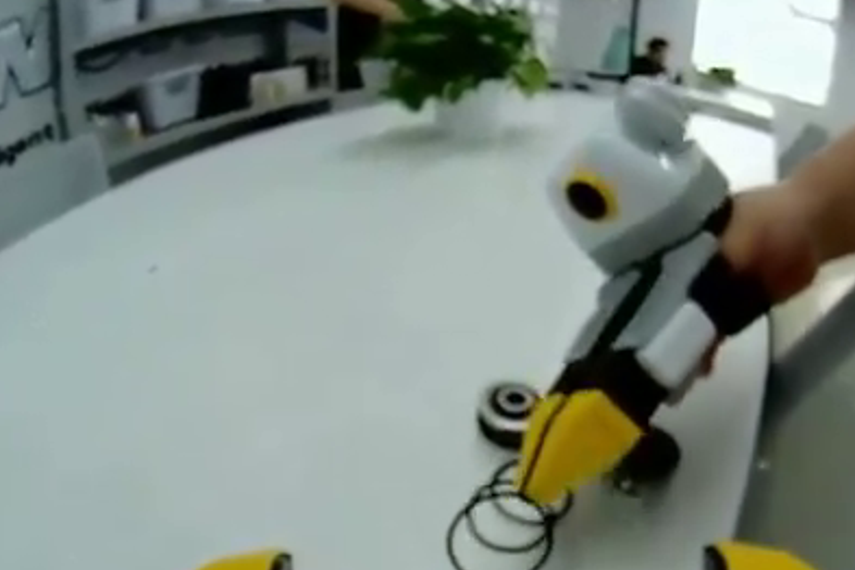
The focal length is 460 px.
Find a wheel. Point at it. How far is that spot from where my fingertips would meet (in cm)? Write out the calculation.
Where the fingertips would meet: at (503, 556), depth ≈ 11.6 cm
Wheel: at (505, 405), depth ≈ 26.0 cm
Ahead = object depth - fingertip depth = 26.0 - 11.6 = 14.4 cm
Right of the fingertips ≈ 0.5 cm
Down from the fingertips ≈ -2.2 cm
Total distance = √(ahead² + right² + down²) = √(14.4² + 0.5² + (-2.2)²) = 14.6 cm
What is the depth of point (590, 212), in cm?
20.9
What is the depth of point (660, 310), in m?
0.176
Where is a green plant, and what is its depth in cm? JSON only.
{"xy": [447, 51], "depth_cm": 70.8}
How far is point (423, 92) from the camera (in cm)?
77.9
